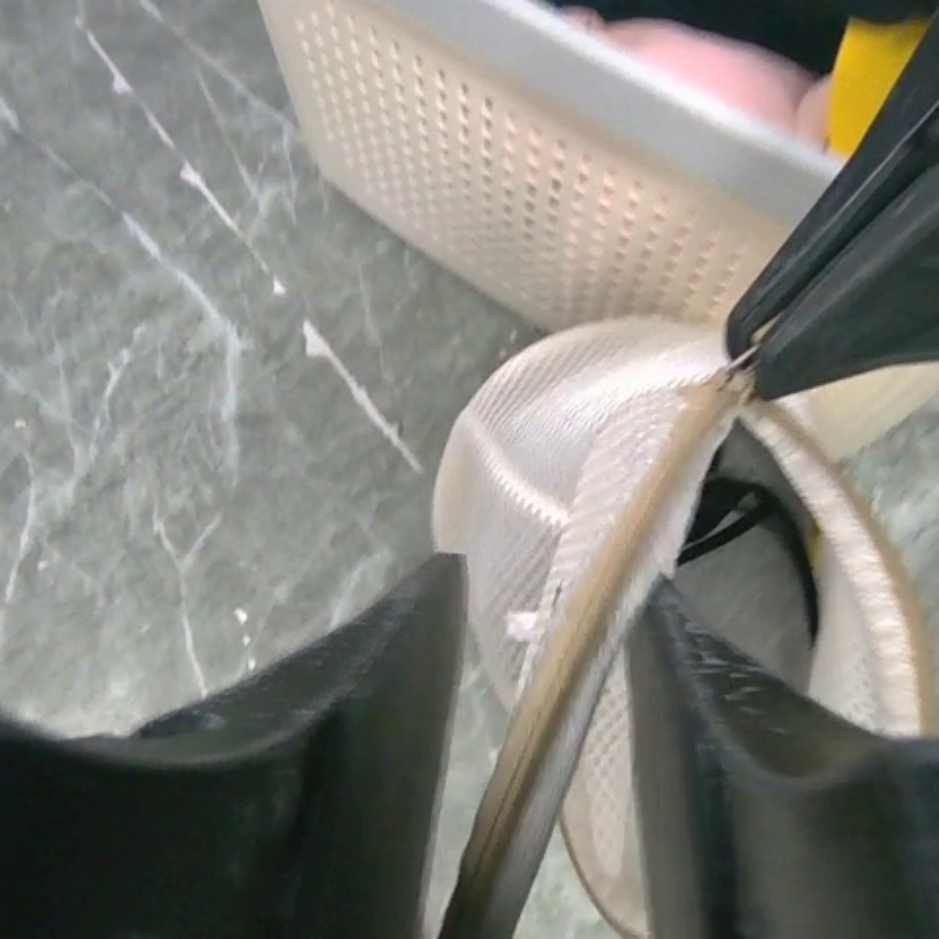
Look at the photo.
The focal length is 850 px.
After a pan to centre the pale pink garment near (x=716, y=63) that stops halfway, on which side of centre does the pale pink garment near (x=716, y=63) remain, right or left?
a) left b) right
b
Would turning the camera right reduce the error in centring the pale pink garment near (x=716, y=63)?
a) yes b) no
a
